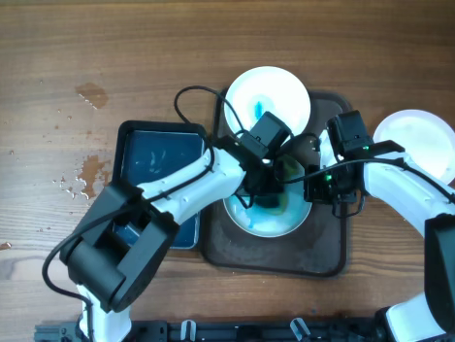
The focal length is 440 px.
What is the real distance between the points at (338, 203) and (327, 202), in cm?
3.0
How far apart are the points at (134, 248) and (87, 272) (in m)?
0.063
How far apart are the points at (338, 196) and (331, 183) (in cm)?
3.5
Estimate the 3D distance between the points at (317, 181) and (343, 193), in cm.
5.8
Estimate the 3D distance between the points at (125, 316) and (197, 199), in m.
0.233
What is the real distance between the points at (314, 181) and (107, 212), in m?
0.450
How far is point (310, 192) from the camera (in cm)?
80.9
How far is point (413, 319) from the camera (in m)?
0.604
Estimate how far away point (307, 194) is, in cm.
81.8
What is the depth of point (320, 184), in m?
0.820
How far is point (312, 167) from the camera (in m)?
0.824
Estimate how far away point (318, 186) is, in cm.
81.8
